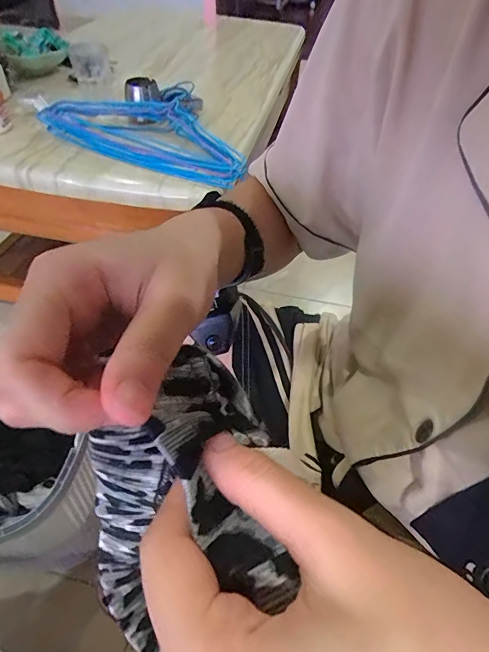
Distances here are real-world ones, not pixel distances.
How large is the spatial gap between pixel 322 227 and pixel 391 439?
168 millimetres

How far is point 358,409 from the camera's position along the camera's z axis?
31.2cm

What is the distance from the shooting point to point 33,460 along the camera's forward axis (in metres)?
0.59

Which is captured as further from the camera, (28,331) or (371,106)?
(371,106)

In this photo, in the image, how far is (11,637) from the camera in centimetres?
63.0

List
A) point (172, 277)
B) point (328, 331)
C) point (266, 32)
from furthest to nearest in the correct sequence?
point (266, 32), point (328, 331), point (172, 277)

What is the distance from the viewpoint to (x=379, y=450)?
27.2 centimetres

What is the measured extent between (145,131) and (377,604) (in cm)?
81.6

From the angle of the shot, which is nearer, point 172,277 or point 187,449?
point 187,449

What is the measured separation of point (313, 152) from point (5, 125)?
0.71m

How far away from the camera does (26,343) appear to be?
12.3cm

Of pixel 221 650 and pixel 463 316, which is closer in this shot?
pixel 221 650

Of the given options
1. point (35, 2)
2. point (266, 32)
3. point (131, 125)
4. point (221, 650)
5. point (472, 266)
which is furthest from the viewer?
point (35, 2)

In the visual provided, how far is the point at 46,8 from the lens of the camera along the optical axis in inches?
70.90

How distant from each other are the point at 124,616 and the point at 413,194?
0.33 m

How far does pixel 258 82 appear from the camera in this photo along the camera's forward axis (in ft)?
3.18

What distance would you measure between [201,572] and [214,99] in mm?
962

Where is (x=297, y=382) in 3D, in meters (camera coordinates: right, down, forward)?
(0.055, 0.058, 0.407)

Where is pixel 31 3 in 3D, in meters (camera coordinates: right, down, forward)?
(-0.918, -1.388, 1.699)

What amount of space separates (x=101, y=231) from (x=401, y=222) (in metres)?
0.63

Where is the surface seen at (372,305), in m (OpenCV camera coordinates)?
(0.093, -0.015, 0.287)

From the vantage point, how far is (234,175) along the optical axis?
0.66 m

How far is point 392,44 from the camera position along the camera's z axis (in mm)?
202
